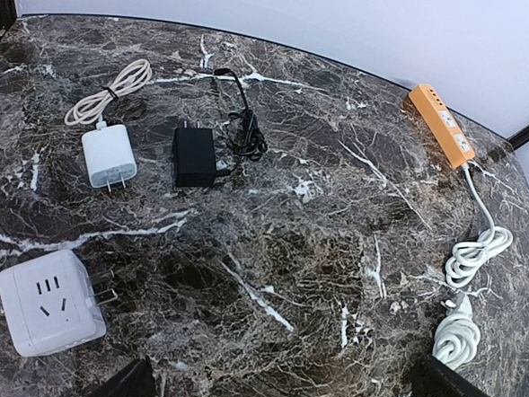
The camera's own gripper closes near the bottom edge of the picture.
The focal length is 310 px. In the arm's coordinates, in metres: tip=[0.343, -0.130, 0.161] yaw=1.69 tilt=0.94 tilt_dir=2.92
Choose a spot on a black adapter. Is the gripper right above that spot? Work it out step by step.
Black adapter: at (194, 154)
Spot straight below the gripper: (207, 364)
Offset right in the image ≈ -0.028 m
Offset up in the image ≈ 0.167 m
Image right, in the arm's axes = (cos(yaw), sin(yaw)) = (cos(1.69), sin(1.69)) = (-0.119, 0.993)
Image up, in the arm's axes = (-sin(yaw), cos(yaw)) = (-0.993, -0.119)
Move = offset right × image right + offset up × image up = -0.028 × (-0.119, 0.993) + 0.167 × (-0.993, -0.119) = (-0.162, -0.048) m
Goal = tip + move = (0.343, -0.130) + (-0.162, -0.048) = (0.181, -0.178) m
Length of the move = √((-0.162)² + (-0.048)²) = 0.169 m
Lined up (within 0.02 m)? 0.169 ≥ 0.02, so no
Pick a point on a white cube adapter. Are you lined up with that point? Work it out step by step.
White cube adapter: at (50, 302)
Spot straight below the gripper: (207, 364)
Offset right in the image ≈ -0.109 m
Offset up in the image ≈ 0.026 m
Image right, in the arm's axes = (cos(yaw), sin(yaw)) = (cos(1.69), sin(1.69)) = (-0.119, 0.993)
Image up, in the arm's axes = (-sin(yaw), cos(yaw)) = (-0.993, -0.119)
Move = offset right × image right + offset up × image up = -0.109 × (-0.119, 0.993) + 0.026 × (-0.993, -0.119) = (-0.013, -0.111) m
Goal = tip + move = (0.343, -0.130) + (-0.013, -0.111) = (0.330, -0.241) m
Length of the move = √((-0.013)² + (-0.111)²) = 0.112 m
Lined up (within 0.02 m)? 0.112 ≥ 0.02, so no
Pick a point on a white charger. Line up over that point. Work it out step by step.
White charger: at (108, 154)
Spot straight below the gripper: (207, 364)
Offset right in the image ≈ -0.102 m
Offset up in the image ≈ 0.151 m
Image right, in the arm's axes = (cos(yaw), sin(yaw)) = (cos(1.69), sin(1.69)) = (-0.119, 0.993)
Image up, in the arm's axes = (-sin(yaw), cos(yaw)) = (-0.993, -0.119)
Move = offset right × image right + offset up × image up = -0.102 × (-0.119, 0.993) + 0.151 × (-0.993, -0.119) = (-0.138, -0.119) m
Goal = tip + move = (0.343, -0.130) + (-0.138, -0.119) = (0.205, -0.249) m
Length of the move = √((-0.138)² + (-0.119)²) = 0.182 m
Lined up before the move (within 0.02 m)? 0.182 ≥ 0.02, so no
